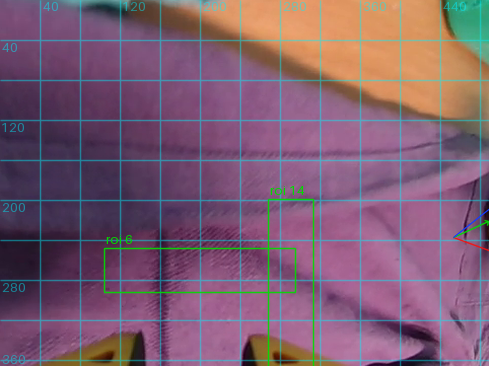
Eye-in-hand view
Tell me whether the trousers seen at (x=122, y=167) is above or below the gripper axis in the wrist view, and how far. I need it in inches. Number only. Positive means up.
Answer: +1.0
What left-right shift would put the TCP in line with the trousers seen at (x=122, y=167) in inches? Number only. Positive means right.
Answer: -0.9
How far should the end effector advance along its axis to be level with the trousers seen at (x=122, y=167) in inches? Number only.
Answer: 1.8
